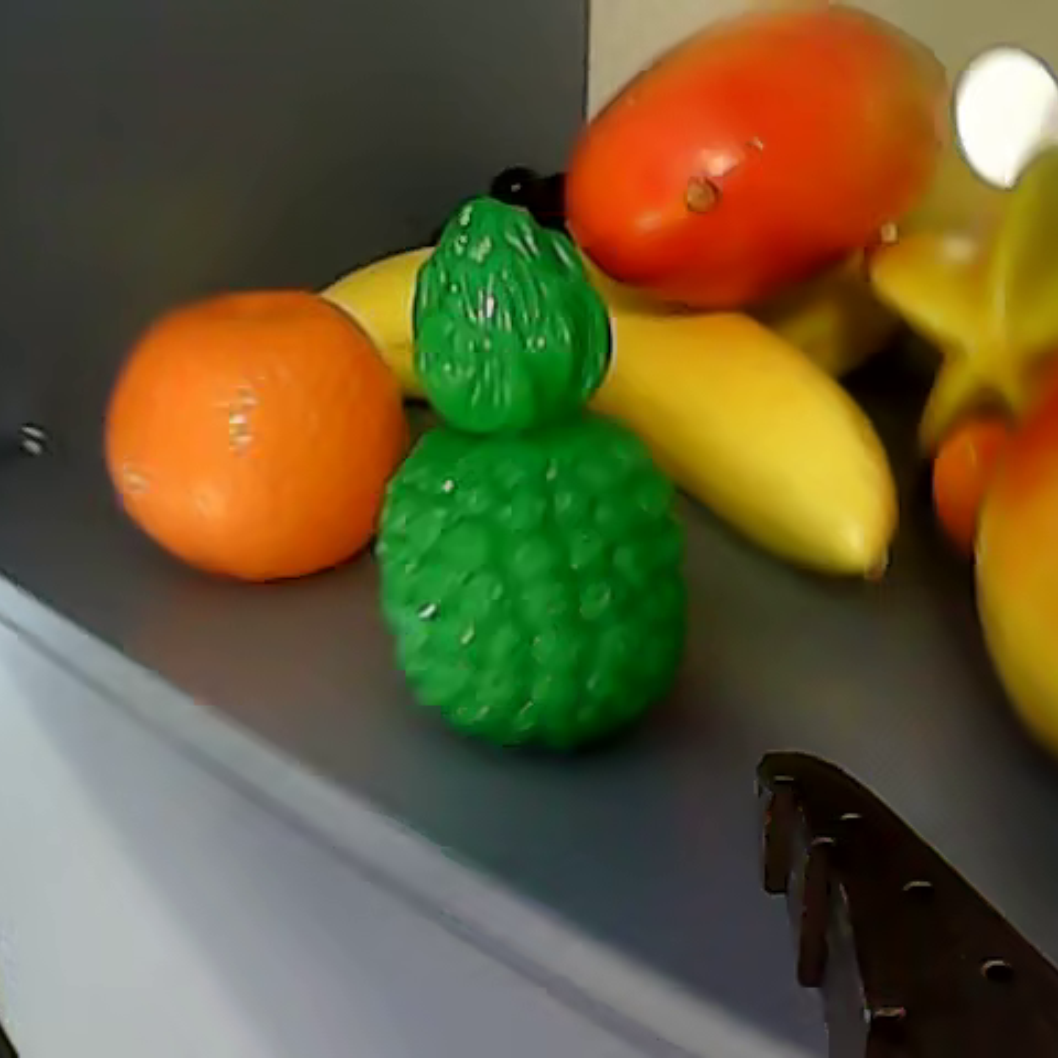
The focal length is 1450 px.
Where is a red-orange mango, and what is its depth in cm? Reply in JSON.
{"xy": [759, 146], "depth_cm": 27.4}
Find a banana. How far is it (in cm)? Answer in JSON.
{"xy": [737, 441], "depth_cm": 27.0}
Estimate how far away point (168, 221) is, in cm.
32.9
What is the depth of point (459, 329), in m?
0.184
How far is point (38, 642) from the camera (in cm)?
26.1
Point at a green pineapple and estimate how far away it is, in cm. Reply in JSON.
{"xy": [527, 532], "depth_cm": 18.7}
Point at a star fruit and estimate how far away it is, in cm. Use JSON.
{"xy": [1012, 276], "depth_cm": 26.6}
